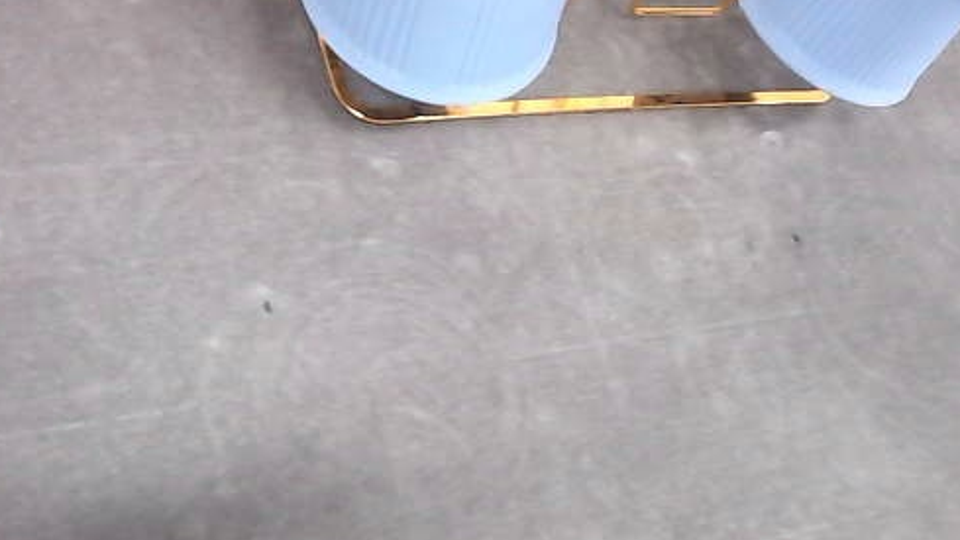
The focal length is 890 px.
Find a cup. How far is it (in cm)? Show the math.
Position in the image: (442, 14)
Opposite edges: (309, 15), (560, 15)
Apparent size = 560 − 309 = 251 px
Real size ≈ 7.7 cm
Distance = focal length × real size / apparent size = 890 × 7.7 / 251 = 27.3 cm
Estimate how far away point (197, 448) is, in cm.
25.9
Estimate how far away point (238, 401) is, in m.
0.268
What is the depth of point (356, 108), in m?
0.318
